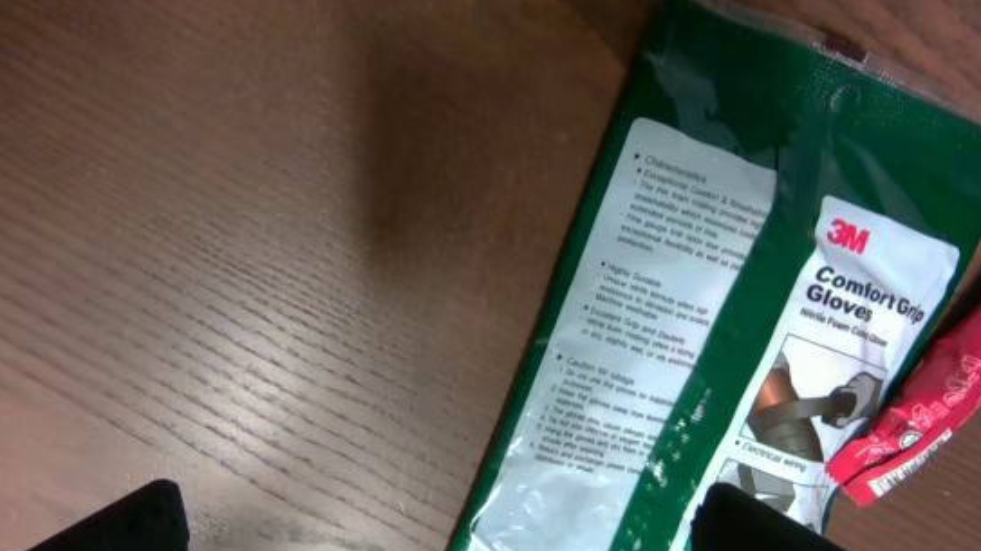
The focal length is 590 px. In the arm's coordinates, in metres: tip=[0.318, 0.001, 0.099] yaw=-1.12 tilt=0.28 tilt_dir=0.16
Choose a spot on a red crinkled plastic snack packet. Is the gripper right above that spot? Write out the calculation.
Red crinkled plastic snack packet: at (960, 373)
Spot straight below the gripper: (408, 346)
Gap right in the image ≈ 0.191 m
Gap up in the image ≈ -0.008 m
Image right, in the arm's axes = (cos(yaw), sin(yaw)) = (cos(-1.12), sin(-1.12)) = (0.436, -0.900)
Image up, in the arm's axes = (-sin(yaw), cos(yaw)) = (0.900, 0.436)
Move = gap right × image right + gap up × image up = 0.191 × (0.436, -0.900) + (-0.008) × (0.900, 0.436) = (0.076, -0.175) m
Goal = tip + move = (0.318, 0.001) + (0.076, -0.175) = (0.394, -0.174) m
Length of the move = √(0.076² + (-0.175)²) = 0.191 m
Lined up (within 0.02 m)? 0.191 ≥ 0.02, so no
